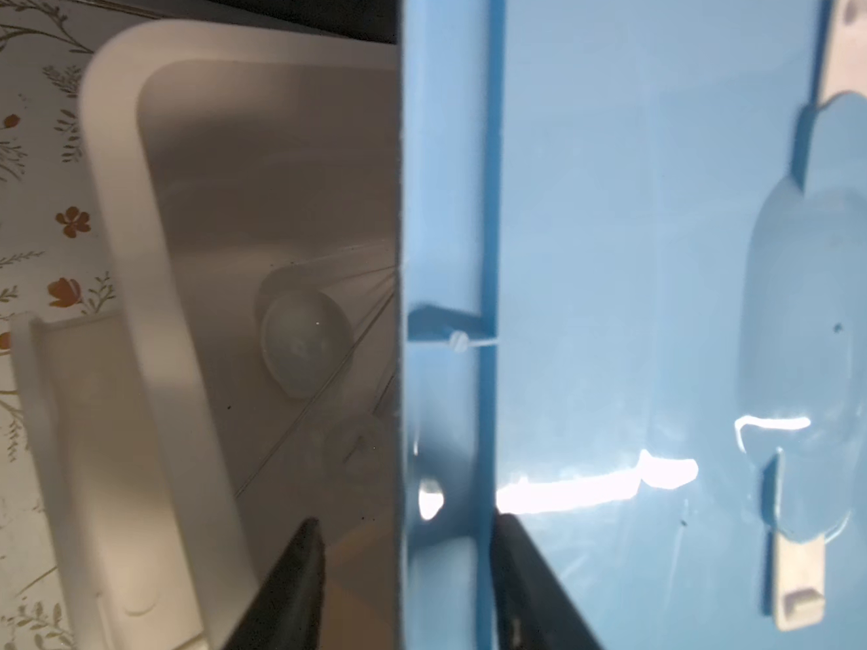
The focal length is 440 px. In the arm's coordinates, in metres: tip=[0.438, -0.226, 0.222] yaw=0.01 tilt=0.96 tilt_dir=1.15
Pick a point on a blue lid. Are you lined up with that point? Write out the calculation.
Blue lid: at (695, 263)
Where the gripper would land if it went straight down: (402, 544)
Error right in the image ≈ 0.065 m
Error up in the image ≈ 0.060 m
Image right, in the arm's axes = (cos(yaw), sin(yaw)) = (cos(0.01), sin(0.01)) = (1.000, 0.010)
Image up, in the arm's axes = (-sin(yaw), cos(yaw)) = (-0.010, 1.000)
Move = error right × image right + error up × image up = 0.065 × (1.000, 0.010) + 0.060 × (-0.010, 1.000) = (0.064, 0.061) m
Goal = tip + move = (0.438, -0.226) + (0.064, 0.061) = (0.502, -0.165) m
Length of the move = √(0.064² + 0.061²) = 0.088 m
Lined up (within 0.02 m)? 0.088 ≥ 0.02, so no
